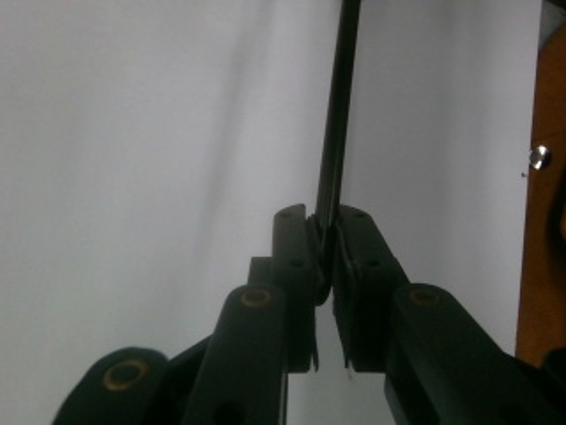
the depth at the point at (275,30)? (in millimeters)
About 167 mm.
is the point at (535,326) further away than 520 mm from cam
No.
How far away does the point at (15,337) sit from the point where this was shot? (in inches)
5.6 in from the camera.
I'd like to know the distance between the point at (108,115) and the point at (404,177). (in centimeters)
Close to 12.5 cm.
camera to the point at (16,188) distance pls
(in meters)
0.148 m from the camera.
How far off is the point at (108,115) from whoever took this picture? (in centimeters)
Close to 15.5 cm.
